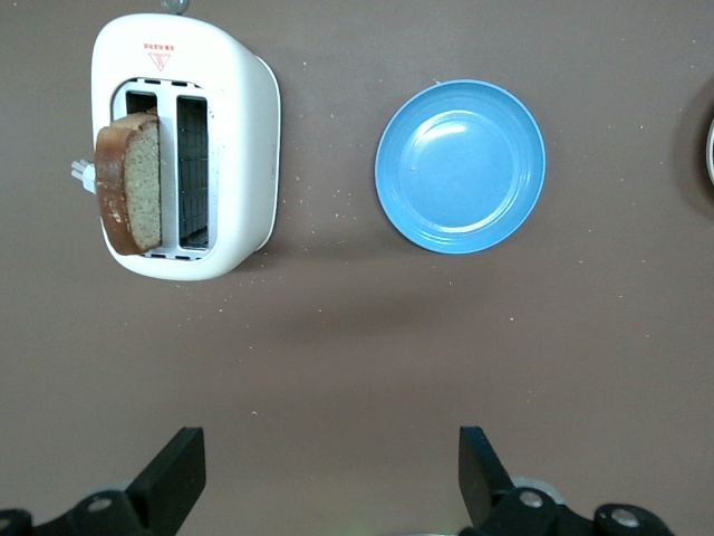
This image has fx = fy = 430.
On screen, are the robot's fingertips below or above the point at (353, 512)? Above.
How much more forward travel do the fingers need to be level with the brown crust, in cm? 15.4 cm.
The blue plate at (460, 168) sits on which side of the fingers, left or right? Right.
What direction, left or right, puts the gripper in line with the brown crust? Left.
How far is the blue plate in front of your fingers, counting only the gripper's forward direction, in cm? 37.0 cm.
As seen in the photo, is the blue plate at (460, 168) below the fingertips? No.
